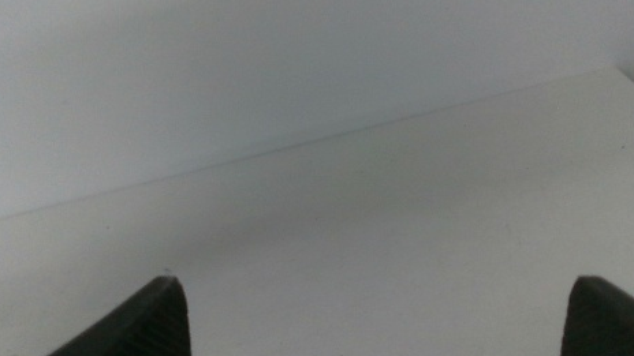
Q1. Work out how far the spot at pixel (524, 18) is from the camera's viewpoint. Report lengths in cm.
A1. 60.4 cm or so.

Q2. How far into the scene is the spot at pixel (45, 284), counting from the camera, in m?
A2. I'd say 0.575 m.

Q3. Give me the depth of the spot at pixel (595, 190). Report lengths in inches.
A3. 17.9 in from the camera.

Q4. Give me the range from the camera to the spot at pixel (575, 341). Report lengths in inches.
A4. Looks like 4.4 in.

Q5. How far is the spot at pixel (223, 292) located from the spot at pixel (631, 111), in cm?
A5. That's roughly 38.6 cm.

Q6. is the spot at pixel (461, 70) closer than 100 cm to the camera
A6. yes

